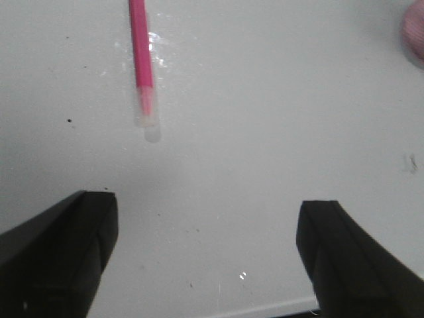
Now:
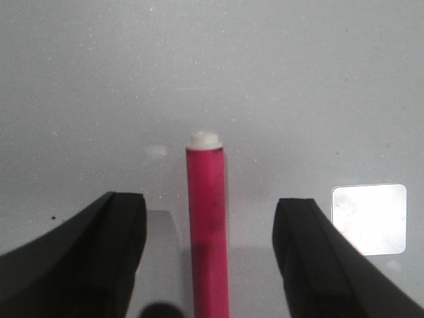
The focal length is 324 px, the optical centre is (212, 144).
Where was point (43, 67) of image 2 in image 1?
out of view
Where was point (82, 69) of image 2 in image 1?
out of view
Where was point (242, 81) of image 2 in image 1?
out of view
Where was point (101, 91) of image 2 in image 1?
out of view
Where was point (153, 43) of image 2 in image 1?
out of view
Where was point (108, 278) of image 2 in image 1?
on the gripper
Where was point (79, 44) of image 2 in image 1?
out of view
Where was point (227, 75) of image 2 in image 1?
out of view
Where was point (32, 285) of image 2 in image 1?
on the gripper
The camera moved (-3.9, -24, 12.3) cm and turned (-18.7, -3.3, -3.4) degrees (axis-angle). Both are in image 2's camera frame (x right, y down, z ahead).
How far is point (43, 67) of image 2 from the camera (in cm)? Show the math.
In image 1: out of view, so can't triangulate
Estimated depth ≈ 14.6 cm
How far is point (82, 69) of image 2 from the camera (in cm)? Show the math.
In image 1: out of view, so can't triangulate
Estimated depth ≈ 14.6 cm
